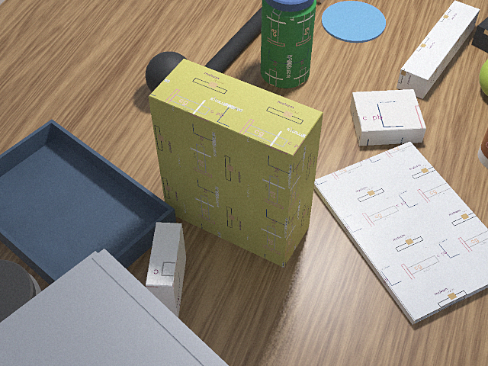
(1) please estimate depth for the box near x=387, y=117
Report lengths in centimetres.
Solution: Around 88.4 cm.
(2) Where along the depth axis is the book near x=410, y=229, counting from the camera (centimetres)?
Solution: Around 79.5 cm.
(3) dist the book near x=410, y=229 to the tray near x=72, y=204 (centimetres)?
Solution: Around 40.9 cm.
